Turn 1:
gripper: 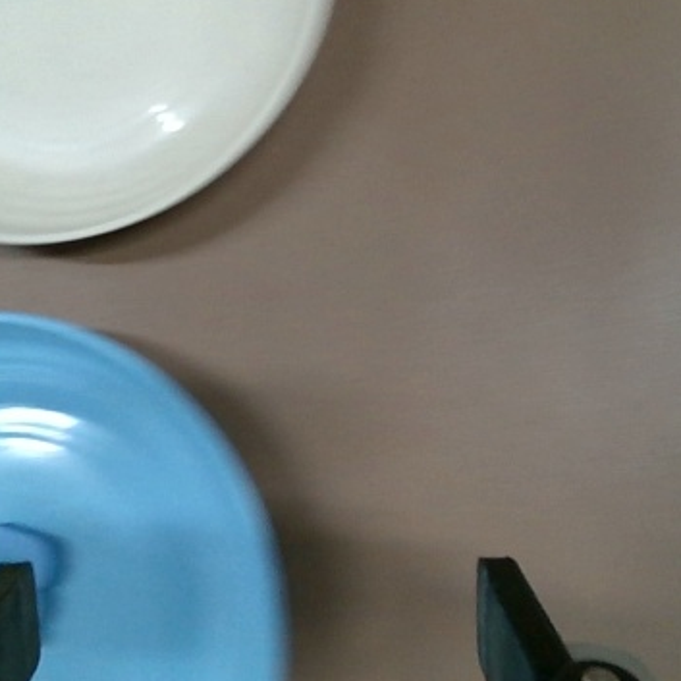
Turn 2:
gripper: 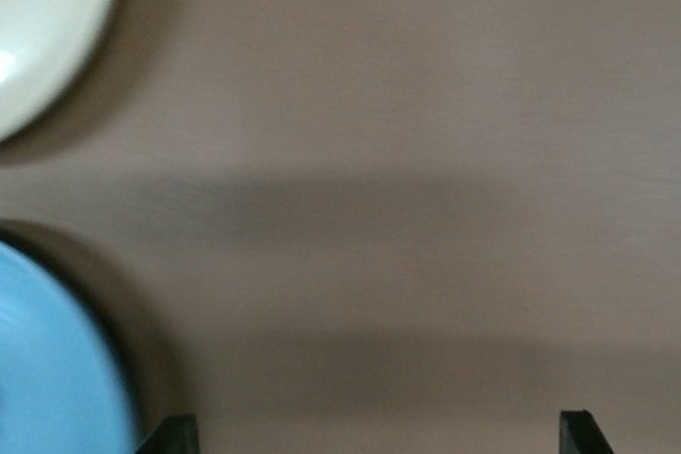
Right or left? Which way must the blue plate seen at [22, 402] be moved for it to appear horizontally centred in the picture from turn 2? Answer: right
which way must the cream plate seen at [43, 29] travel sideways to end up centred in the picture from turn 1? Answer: right
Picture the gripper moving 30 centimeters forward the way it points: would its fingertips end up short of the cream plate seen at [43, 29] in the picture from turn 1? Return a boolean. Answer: false
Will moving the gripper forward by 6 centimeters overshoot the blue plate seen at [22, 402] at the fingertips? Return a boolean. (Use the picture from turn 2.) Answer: false
